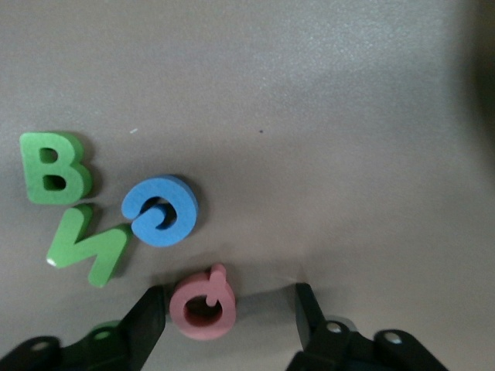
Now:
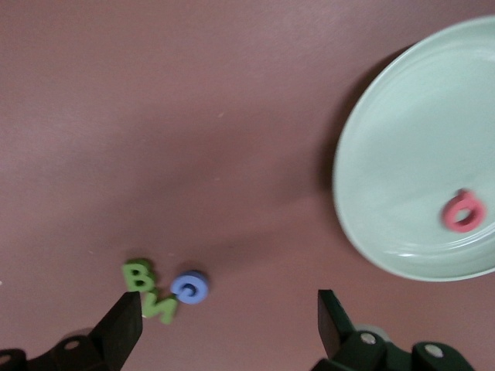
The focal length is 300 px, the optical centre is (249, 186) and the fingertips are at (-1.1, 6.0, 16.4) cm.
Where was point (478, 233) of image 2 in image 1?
out of view
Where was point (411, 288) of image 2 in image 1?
out of view
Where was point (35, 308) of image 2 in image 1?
out of view
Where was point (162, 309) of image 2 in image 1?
[95, 251]
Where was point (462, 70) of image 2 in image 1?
out of view
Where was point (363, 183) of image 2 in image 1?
out of view
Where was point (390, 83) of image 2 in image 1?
out of view
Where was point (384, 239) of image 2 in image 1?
out of view
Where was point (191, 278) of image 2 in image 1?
[167, 186]
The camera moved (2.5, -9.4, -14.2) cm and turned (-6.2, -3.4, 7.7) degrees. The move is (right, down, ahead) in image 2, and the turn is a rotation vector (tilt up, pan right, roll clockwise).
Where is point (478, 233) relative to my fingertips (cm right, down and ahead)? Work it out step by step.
Match in image 1: out of view, so can't triangulate
Depth by eye ≈ 25.5 cm
Right of the camera ≈ 19.7 cm
Down from the camera ≈ 4.0 cm
Offset = (right, down, depth) - fingertips = (19.7, 4.0, 25.5) - (-1.1, 6.0, 16.4) = (20.8, -2.0, 9.1) cm
Would closing now pinch that exact spot? no
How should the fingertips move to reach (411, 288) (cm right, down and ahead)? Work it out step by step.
Match in image 1: out of view, so can't triangulate
Depth by eye ≈ 28.4 cm
Right of the camera ≈ 15.6 cm
Down from the camera ≈ 9.8 cm
Offset = (right, down, depth) - fingertips = (15.6, 9.8, 28.4) - (-1.1, 6.0, 16.4) = (16.7, 3.8, 12.0) cm
Would closing now pinch that exact spot? no
